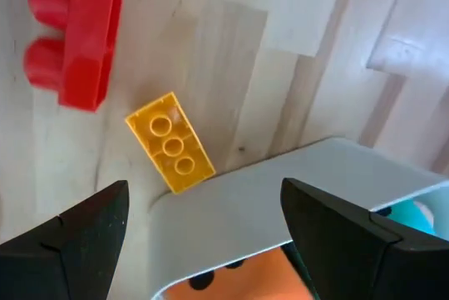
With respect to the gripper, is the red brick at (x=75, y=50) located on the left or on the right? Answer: left
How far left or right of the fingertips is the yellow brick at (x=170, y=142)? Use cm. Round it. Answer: left by 2
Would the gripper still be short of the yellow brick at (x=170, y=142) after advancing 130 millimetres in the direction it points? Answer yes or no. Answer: No.
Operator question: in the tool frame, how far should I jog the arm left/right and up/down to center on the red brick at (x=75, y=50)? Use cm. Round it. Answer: left by 6, up by 5
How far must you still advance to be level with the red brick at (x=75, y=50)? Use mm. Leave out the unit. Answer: 37
